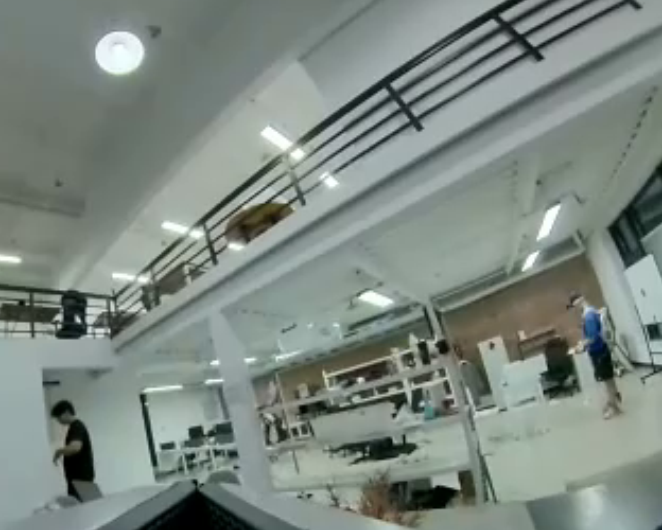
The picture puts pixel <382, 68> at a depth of 11.1 ft.
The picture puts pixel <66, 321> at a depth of 12.6 ft.
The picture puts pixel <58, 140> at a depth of 12.6 ft.
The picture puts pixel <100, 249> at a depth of 16.7 ft.
